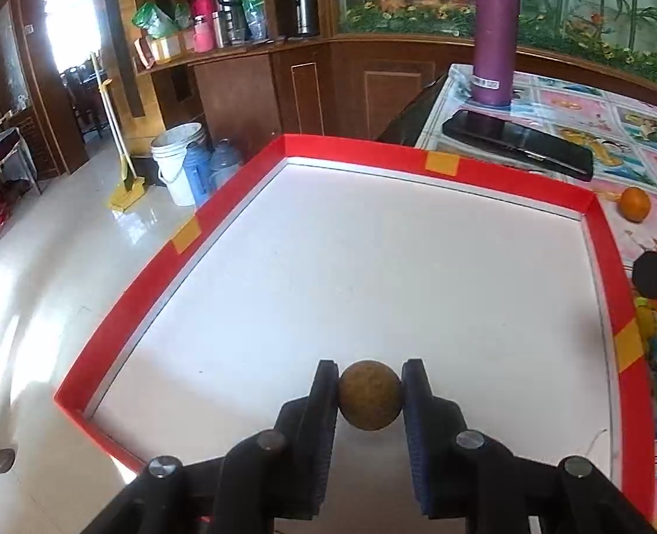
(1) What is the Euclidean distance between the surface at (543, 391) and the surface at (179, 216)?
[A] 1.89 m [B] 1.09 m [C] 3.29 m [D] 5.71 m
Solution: A
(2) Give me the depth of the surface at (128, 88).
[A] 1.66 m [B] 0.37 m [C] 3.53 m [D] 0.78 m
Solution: A
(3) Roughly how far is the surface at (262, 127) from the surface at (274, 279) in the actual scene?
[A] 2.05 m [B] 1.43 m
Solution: B
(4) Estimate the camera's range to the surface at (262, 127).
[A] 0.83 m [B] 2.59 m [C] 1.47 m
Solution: C
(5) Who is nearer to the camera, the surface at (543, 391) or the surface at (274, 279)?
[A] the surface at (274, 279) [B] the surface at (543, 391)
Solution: B
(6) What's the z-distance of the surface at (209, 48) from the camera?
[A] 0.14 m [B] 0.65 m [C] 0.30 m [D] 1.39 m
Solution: D
